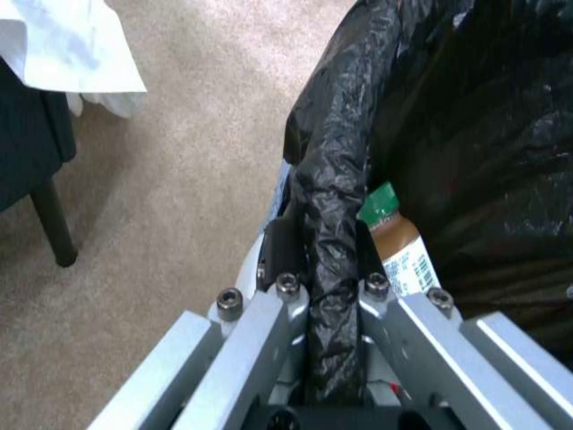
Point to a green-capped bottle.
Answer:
[406,251]

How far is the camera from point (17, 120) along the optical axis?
0.772ft

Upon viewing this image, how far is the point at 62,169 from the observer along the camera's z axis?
0.482m

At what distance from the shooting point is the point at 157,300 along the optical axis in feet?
1.527

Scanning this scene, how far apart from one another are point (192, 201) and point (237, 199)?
8.9 cm

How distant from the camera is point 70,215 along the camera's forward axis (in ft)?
1.512

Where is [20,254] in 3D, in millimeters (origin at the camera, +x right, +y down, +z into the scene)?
(-382, 44, 416)

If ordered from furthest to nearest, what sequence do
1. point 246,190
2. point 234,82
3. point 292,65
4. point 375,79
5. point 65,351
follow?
point 292,65, point 234,82, point 246,190, point 65,351, point 375,79

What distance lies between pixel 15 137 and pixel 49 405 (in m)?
0.276

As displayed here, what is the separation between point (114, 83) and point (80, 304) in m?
0.280

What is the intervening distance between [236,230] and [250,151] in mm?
152

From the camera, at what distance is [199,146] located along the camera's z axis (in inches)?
23.57

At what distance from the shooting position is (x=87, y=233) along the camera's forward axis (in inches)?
18.14

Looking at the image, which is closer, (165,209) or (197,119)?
(165,209)

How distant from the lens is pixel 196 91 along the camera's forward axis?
648 mm

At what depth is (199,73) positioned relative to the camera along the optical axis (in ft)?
2.207

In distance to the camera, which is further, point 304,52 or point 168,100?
point 304,52

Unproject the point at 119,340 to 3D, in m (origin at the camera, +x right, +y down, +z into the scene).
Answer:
(-0.245, 0.139, 0.425)
